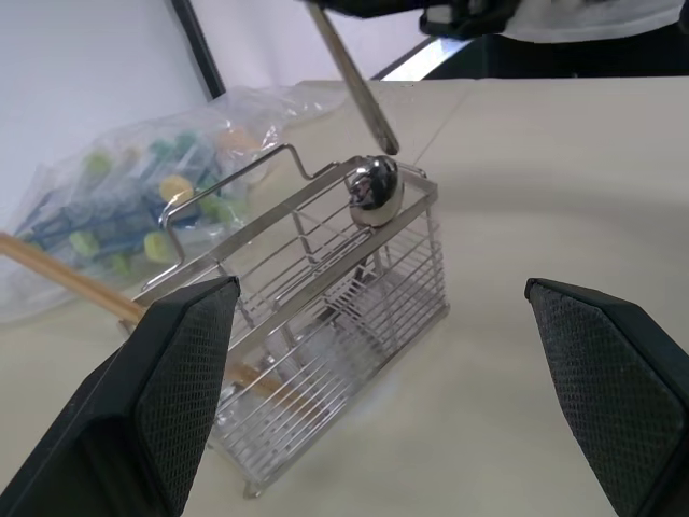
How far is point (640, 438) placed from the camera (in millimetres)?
65

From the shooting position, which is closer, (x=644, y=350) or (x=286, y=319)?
(x=644, y=350)

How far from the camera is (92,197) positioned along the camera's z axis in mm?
487

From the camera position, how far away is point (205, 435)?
80 millimetres

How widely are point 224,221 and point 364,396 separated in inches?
11.57

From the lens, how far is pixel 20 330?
49.4cm

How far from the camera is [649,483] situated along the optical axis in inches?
2.45

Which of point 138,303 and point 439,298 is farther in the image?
point 439,298

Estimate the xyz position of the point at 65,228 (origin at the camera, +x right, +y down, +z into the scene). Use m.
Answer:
(-0.327, -0.038, 0.495)

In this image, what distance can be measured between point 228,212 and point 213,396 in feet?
1.516

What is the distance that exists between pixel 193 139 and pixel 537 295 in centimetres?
52.4

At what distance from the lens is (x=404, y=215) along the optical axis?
0.264m

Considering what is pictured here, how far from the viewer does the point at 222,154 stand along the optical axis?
1.878 ft

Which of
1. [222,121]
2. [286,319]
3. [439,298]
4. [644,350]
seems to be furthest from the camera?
[222,121]

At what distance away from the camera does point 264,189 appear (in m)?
0.599

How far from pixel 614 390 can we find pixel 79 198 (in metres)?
0.562

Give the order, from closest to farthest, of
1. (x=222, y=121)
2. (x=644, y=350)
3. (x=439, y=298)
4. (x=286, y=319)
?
(x=644, y=350), (x=286, y=319), (x=439, y=298), (x=222, y=121)

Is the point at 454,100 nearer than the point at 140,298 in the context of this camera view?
No

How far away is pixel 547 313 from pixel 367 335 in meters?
0.262

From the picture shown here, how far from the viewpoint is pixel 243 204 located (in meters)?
0.567

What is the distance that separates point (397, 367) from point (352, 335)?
4.5 centimetres

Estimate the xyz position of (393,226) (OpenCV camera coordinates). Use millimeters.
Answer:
(30, -21, 262)

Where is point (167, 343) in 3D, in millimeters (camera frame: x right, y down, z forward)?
(-28, 13, 67)
